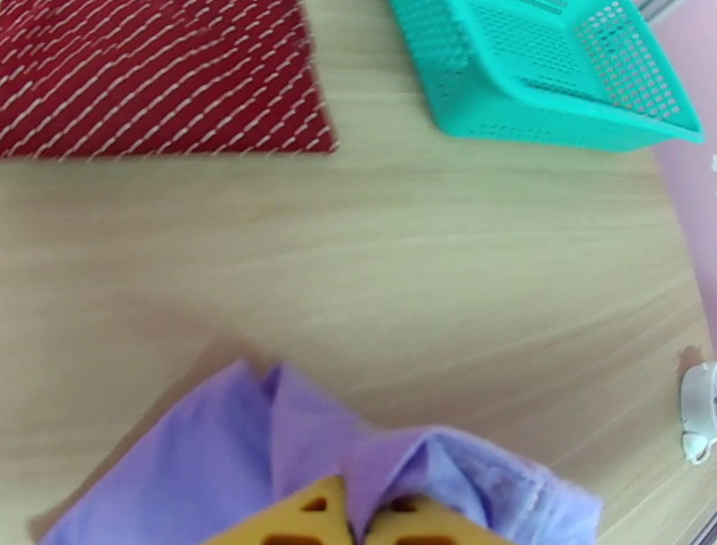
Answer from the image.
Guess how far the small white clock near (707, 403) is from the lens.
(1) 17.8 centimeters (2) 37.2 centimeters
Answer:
2
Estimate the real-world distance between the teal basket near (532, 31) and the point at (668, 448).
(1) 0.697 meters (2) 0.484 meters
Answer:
2
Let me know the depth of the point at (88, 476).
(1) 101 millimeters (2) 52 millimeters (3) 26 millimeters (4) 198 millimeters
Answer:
4
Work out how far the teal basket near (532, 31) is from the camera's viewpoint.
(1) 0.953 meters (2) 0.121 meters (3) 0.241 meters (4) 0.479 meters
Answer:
4
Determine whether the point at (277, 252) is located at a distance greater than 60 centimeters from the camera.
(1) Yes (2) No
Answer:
2
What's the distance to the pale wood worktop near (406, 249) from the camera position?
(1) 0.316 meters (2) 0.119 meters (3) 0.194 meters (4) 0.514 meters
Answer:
1
